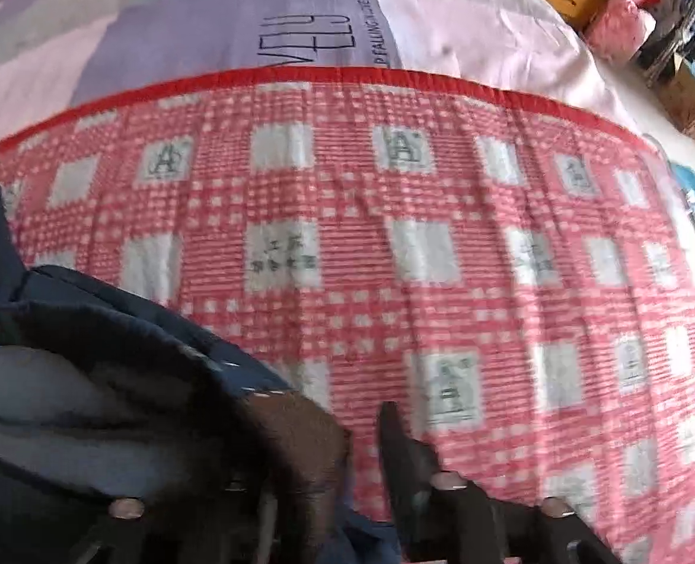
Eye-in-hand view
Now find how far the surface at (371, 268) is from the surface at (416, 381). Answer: 6.6 cm.
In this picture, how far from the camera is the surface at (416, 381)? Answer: 18.0 cm.
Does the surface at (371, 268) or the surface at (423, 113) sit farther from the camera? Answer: The surface at (423, 113).
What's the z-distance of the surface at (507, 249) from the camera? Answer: 22.1 cm.
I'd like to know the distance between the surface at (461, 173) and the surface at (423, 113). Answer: 6.1 cm.
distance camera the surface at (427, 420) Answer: 17.3 cm.
